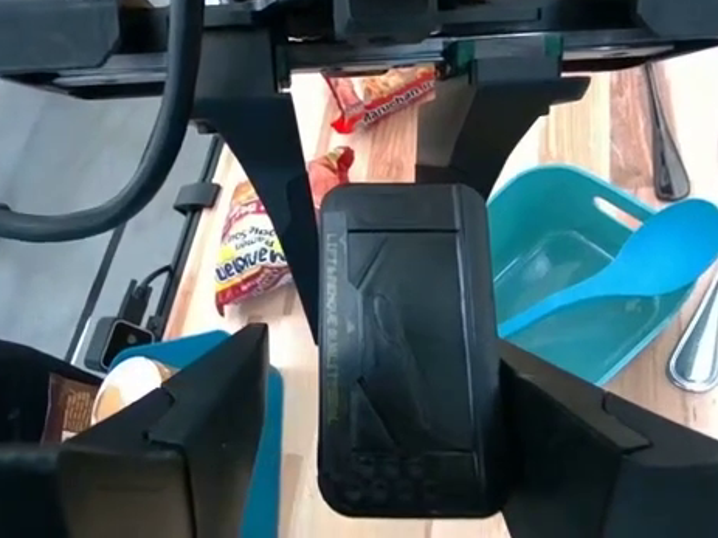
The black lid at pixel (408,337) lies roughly 2.8cm from the fingertips.
